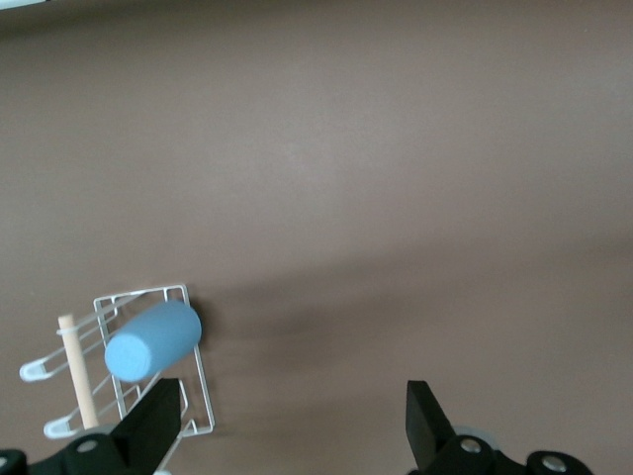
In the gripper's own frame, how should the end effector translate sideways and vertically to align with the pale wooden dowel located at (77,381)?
Left 25.1 centimetres; down 11.0 centimetres.
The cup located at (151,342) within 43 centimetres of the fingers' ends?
Yes.
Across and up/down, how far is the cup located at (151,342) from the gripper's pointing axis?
Left 18.1 centimetres; down 7.6 centimetres.
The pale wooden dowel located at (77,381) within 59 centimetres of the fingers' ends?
Yes.
